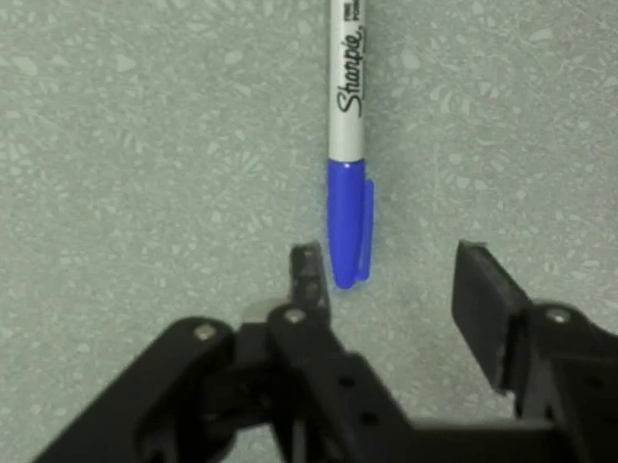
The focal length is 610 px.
(1) Straight-line distance, the point at (161, 426) to the point at (46, 346), in mm?
Solution: Straight line: 185 mm.
(2) What's the distance to the point at (46, 346) from the camera position, in mm?
Solution: It's about 256 mm away.
(3) Assess if the marker located at (347, 76) is at a larger distance from the camera than the point at (49, 320). Return a boolean.
Solution: false
(4) I want the one farther from the camera, the point at (234, 420) or the point at (161, 426).
Solution: The point at (234, 420) lies farther out.
